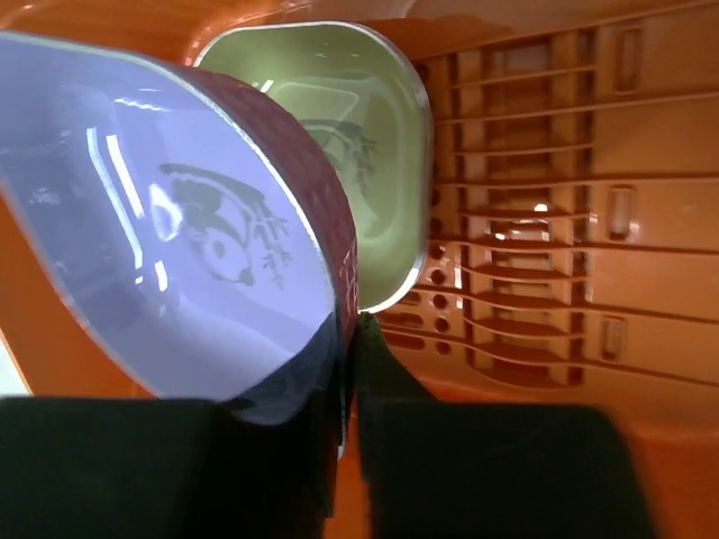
Let me know the depth of the lavender plate located at [170, 236]. Measure in mm. Tell me briefly.
Answer:
Close to 182 mm.
Identify whichever of the green plate located at [360, 135] and the spot at [187, 365] lies farther from the camera. Tell me briefly.
Answer:
The green plate located at [360, 135] is more distant.
Say how far the green plate located at [360, 135] is from the lavender plate located at [170, 236]. Measure in mm. Tell me briefly.
Answer:
About 113 mm apart.
